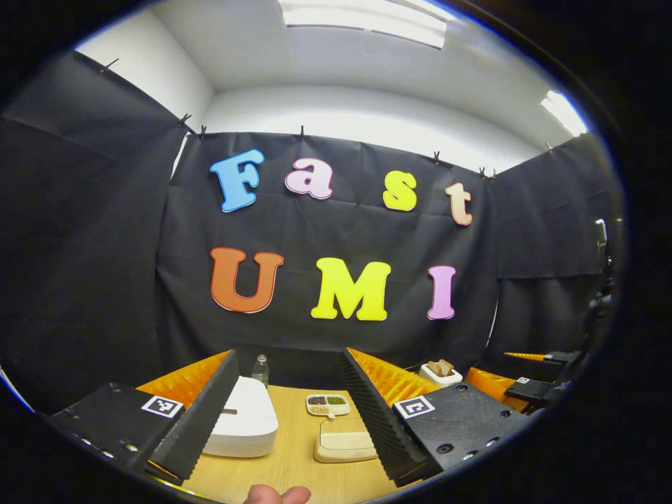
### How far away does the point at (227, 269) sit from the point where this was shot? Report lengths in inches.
About 32.3 in

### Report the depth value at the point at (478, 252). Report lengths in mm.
About 915 mm

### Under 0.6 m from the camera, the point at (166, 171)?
No

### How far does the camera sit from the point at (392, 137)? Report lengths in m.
About 1.084 m

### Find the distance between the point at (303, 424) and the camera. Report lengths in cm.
About 46.3 cm

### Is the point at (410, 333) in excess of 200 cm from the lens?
No

